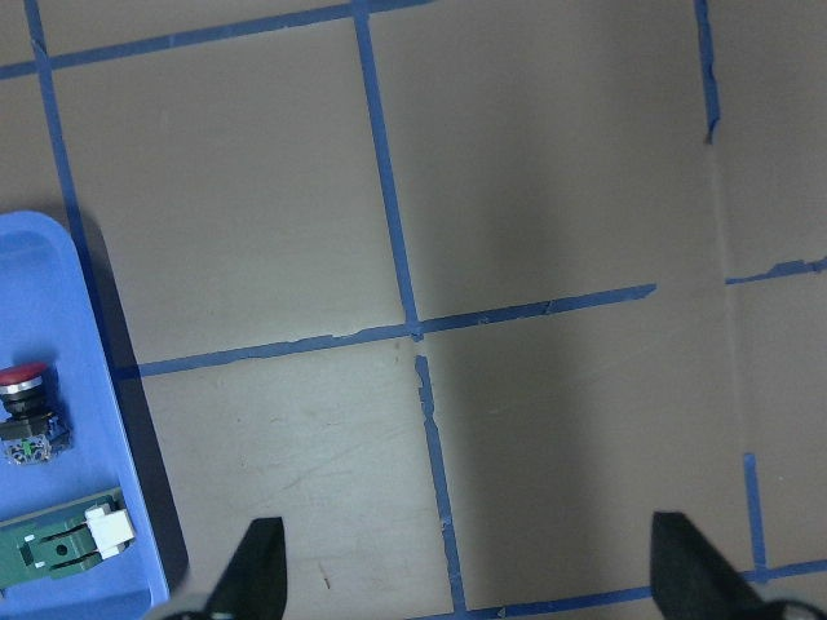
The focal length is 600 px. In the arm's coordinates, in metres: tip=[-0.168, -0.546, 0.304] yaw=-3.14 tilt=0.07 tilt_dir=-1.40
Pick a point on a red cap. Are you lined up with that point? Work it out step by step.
Red cap: pixel (21, 373)
Spot straight below the gripper: (441, 367)
Gap right in the picture ≈ -0.307 m
Gap up in the picture ≈ 0.004 m
Picture right, in the arm's axes = (cos(yaw), sin(yaw)) = (cos(-3.14), sin(-3.14)) = (-1.000, -0.002)
Picture up, in the arm's axes = (-sin(yaw), cos(yaw)) = (0.002, -1.000)
Move = gap right × picture right + gap up × picture up = -0.307 × (-1.000, -0.002) + 0.004 × (0.002, -1.000) = (0.307, -0.003) m
Target = tip + move = (-0.168, -0.546) + (0.307, -0.003) = (0.139, -0.549) m
Length of the move = √(0.307² + (-0.003)²) = 0.307 m
Lined up (within 0.02 m)? 0.307 ≥ 0.02, so no
